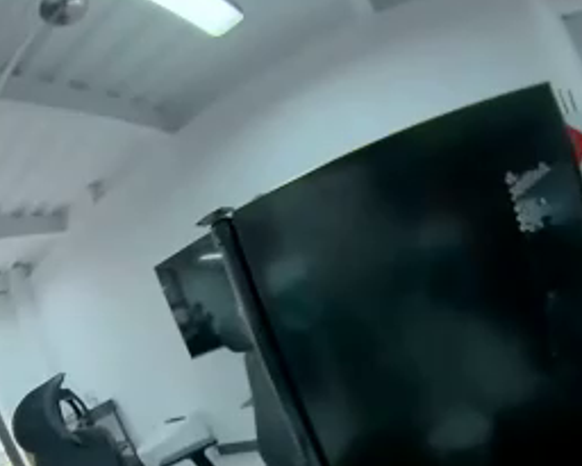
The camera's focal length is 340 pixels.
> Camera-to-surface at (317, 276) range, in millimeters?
The surface at (317, 276) lies at roughly 343 mm from the camera.
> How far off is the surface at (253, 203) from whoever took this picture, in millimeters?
The estimated depth of the surface at (253, 203) from the camera is 378 mm.
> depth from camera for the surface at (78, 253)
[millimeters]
The z-distance from the camera to the surface at (78, 253) is 3569 mm.
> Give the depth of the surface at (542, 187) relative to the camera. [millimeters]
The distance between the camera and the surface at (542, 187) comes out to 256 mm.
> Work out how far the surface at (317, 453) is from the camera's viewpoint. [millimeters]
From the viewpoint of this photo, the surface at (317, 453) is 340 mm away.
